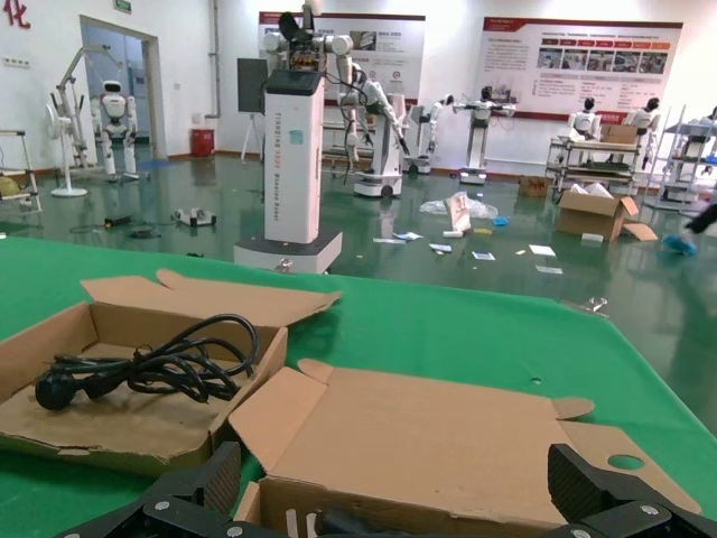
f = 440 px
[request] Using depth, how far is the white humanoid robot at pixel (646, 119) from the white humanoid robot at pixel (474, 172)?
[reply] That's roughly 2193 mm.
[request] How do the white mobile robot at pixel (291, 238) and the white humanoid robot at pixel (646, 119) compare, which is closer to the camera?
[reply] The white mobile robot is nearer.
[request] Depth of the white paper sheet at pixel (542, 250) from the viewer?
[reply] Roughly 3879 mm from the viewpoint.
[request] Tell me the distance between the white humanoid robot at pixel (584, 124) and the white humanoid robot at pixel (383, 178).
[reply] Close to 2666 mm.
